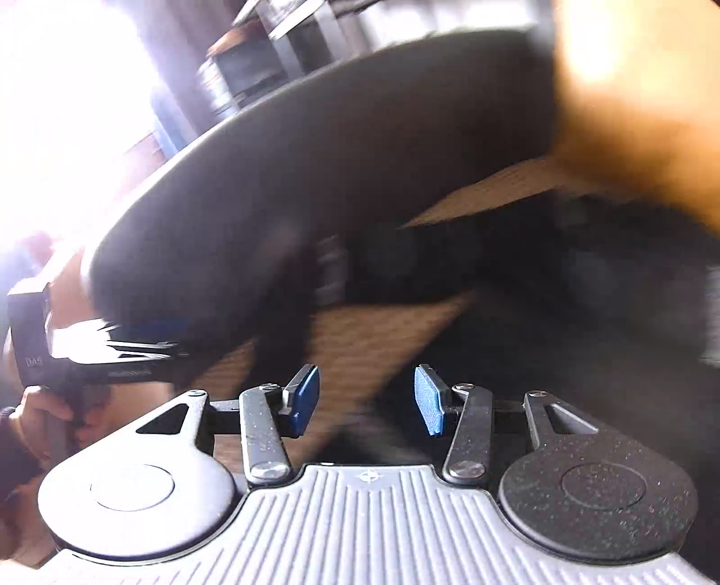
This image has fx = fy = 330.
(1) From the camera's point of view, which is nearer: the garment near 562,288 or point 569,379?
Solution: point 569,379
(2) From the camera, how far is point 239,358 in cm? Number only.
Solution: 32.0
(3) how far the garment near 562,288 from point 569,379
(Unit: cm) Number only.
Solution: 8.2
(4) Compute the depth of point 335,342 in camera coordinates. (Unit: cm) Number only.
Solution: 28.8
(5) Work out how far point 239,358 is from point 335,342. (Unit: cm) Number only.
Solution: 11.0
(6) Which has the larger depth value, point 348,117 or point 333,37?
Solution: point 333,37
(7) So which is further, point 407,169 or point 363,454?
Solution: point 407,169
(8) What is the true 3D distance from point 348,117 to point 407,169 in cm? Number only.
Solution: 10.3
